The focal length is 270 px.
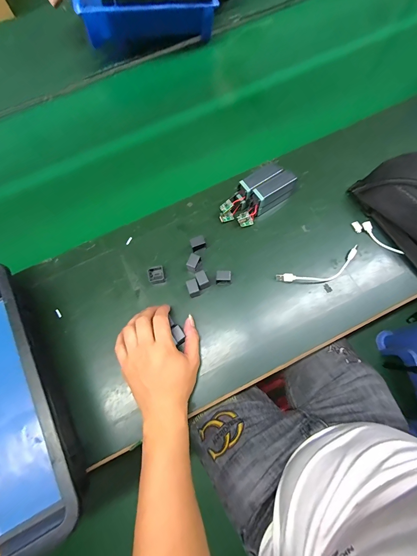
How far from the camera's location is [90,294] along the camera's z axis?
0.451m

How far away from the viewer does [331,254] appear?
1.495ft

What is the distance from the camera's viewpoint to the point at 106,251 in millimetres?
472

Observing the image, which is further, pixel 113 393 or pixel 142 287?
pixel 142 287

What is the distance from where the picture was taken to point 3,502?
14.40 inches

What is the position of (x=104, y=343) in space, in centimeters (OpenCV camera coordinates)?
(-16.4, 10.2, 42.4)

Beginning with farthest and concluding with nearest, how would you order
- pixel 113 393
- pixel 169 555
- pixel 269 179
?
pixel 269 179 → pixel 113 393 → pixel 169 555

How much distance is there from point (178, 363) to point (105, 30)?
0.713 m

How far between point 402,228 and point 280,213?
199 millimetres

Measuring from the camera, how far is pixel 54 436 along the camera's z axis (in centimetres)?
32.3

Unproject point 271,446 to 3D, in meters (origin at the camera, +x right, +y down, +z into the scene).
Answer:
(0.113, 0.301, 0.482)

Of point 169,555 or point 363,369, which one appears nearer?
point 169,555

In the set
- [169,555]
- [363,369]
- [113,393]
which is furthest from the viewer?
[363,369]

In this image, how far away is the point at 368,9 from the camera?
78.5 cm

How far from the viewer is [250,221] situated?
0.470 meters

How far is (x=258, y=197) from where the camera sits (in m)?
0.439

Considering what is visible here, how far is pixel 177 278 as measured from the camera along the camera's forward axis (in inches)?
18.07

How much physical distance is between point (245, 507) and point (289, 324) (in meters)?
0.319

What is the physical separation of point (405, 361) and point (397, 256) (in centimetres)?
74.0

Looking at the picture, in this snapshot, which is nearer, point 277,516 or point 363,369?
point 277,516

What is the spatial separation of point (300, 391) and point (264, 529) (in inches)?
9.52

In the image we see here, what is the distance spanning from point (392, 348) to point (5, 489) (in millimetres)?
1211

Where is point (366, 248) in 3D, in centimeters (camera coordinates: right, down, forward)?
(26.7, -5.0, 45.6)
